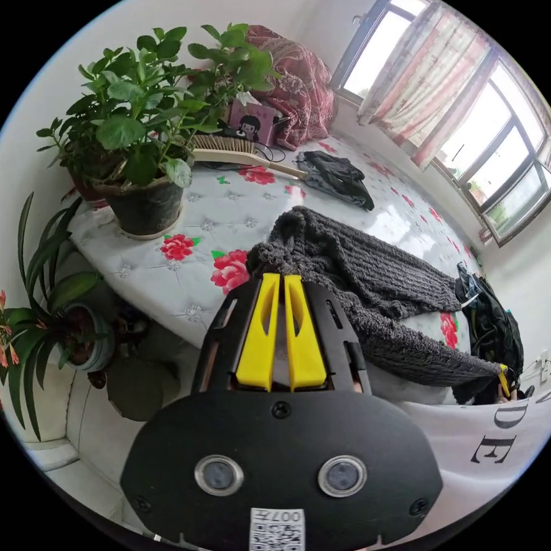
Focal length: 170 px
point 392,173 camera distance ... 131.5cm.
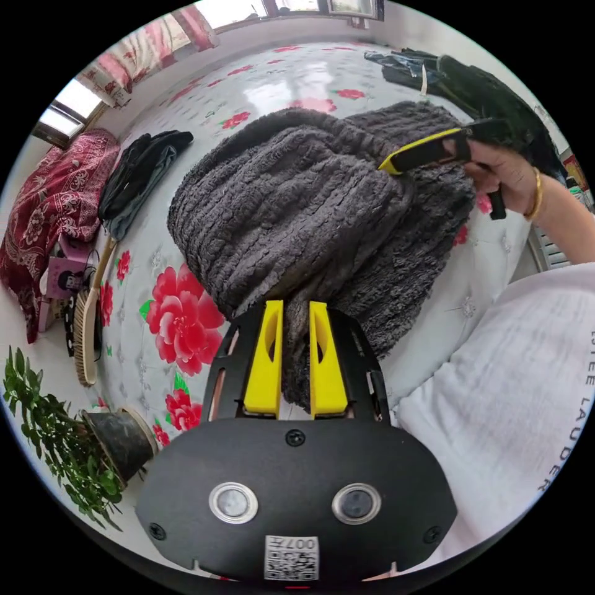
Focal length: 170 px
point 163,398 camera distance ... 28.6cm.
